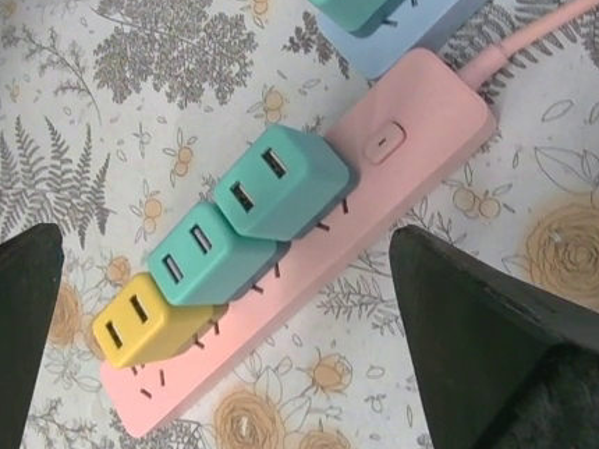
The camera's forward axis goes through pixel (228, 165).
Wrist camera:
In meters, how far is the pink power strip from the fingertips along x, y and z, given camera axes x right, y up, z backward? Positive values mean it lies in that axis's positive direction from the fingertips. 0.075, 0.035, -0.089
Find the displacement vector from the gripper fingertips to the yellow plug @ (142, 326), in meters, with components along the camera axes, x right, y up, z backward. -0.034, -0.047, -0.097
